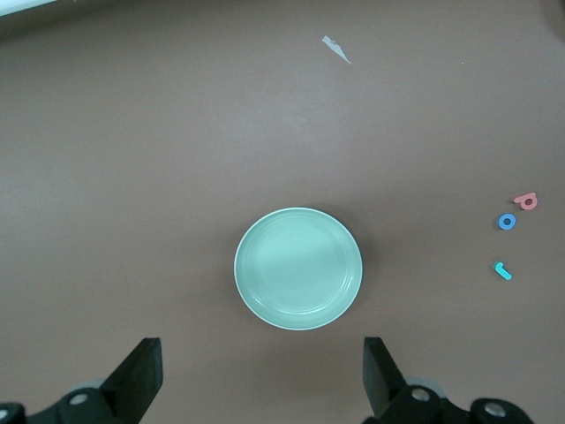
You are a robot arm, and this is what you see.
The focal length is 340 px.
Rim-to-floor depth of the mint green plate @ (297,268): 2.0 cm
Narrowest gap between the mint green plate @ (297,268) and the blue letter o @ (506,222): 21.8 cm
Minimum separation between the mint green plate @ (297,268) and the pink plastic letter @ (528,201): 24.3 cm
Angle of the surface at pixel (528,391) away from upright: 90°
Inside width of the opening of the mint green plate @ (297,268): 18.6 cm
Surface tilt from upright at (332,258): 86°
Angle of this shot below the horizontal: 81°
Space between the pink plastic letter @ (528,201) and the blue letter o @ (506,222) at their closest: 1.5 cm
